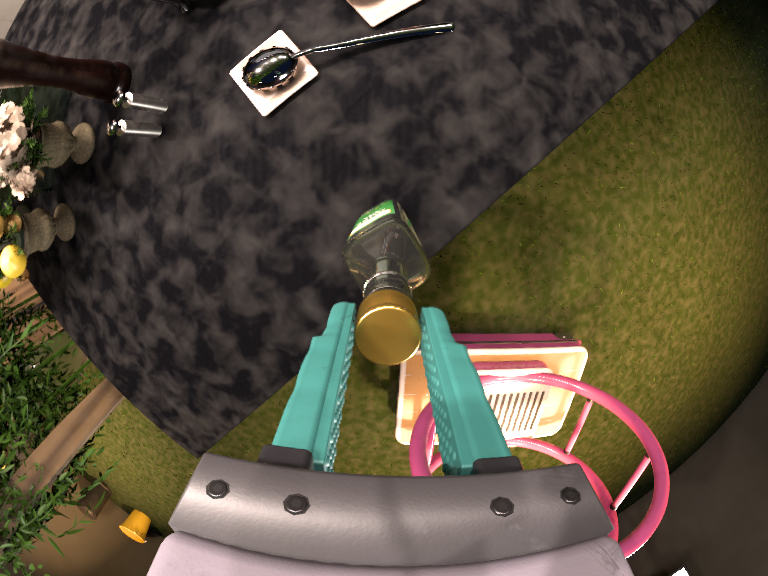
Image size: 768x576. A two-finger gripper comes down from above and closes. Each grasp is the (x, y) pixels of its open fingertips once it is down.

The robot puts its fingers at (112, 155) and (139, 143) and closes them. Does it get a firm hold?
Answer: No

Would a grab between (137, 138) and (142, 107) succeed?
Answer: No

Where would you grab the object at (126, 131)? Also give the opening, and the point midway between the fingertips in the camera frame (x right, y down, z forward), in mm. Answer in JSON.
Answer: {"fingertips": [[123, 143], [128, 113]], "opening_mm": 43, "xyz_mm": [-354, -219, 321]}

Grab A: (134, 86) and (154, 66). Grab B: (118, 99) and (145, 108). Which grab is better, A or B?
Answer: B

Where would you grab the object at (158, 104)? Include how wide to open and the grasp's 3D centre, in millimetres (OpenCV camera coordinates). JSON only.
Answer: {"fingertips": [[127, 116], [136, 85]], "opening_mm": 44, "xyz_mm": [-342, -254, 308]}

